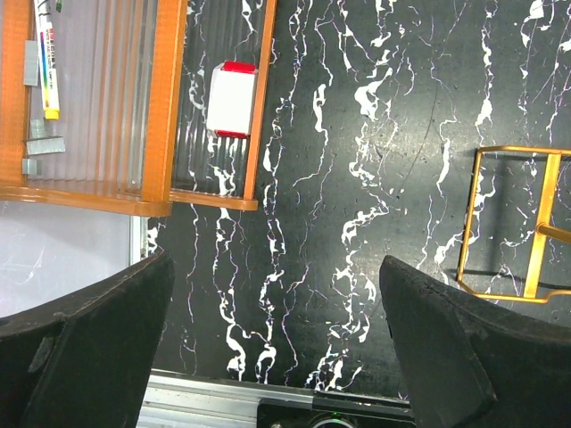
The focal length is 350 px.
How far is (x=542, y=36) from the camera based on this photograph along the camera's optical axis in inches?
13.97

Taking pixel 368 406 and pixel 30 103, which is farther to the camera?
pixel 368 406

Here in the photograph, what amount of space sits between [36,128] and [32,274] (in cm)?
14.2

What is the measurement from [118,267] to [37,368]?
0.431m

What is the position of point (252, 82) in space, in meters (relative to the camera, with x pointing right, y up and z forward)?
(-0.028, 0.144, 0.376)

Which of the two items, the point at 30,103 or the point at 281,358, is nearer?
the point at 30,103

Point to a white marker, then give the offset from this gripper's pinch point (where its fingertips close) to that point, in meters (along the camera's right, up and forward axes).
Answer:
(47, 57), offset (-0.172, 0.139, 0.111)

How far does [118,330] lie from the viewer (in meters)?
0.098

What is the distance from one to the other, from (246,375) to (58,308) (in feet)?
1.326

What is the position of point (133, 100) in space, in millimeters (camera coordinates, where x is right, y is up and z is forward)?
(-117, 93, 279)

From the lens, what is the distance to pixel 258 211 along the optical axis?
416 millimetres

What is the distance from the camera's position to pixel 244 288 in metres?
0.430

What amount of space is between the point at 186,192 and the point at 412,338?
0.316 m

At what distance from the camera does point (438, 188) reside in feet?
1.269

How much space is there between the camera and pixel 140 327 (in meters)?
0.114

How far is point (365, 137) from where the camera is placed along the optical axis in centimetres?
39.0

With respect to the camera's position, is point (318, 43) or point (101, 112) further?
point (318, 43)

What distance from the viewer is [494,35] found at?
36.0 cm
